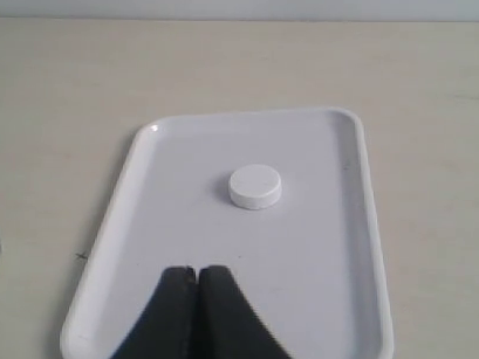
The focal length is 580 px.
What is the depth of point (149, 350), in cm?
8.4
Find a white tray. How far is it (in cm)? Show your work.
Position in the image: (303, 259)
Edge pixels: (93, 249), (380, 249)
Size in pixels = 380 - 93 = 287 px
True size ≈ 19.8 cm
Distance = focal length · true size / size in pixels = 580 · 19.8 / 287 = 40.0 cm
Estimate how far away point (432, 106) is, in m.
0.503
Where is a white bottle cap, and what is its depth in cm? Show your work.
Position in the image: (254, 183)
Edge pixels: (230, 187), (281, 187)
Size in pixels = 281 - 230 = 51 px
True size ≈ 3.9 cm
Distance = focal length · true size / size in pixels = 580 · 3.9 / 51 = 44.4 cm
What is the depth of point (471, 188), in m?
0.420
